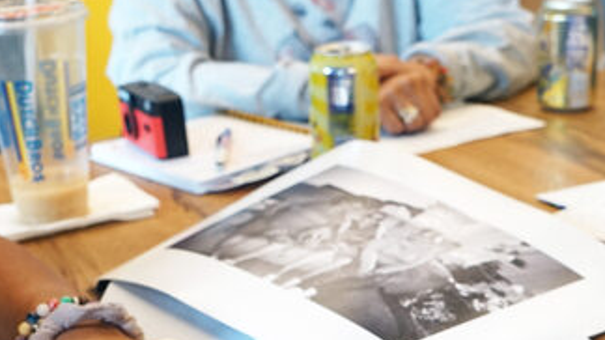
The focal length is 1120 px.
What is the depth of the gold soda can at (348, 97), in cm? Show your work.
Edge pixels: (338, 41), (340, 144)
Physical size ≈ 11.7 cm
Size in the image = √((340 - 338)² + (144 - 41)²) = 103 px
Depth = focal length × physical size / size in the image = 1120 × 11.7 / 103 = 127.2 cm
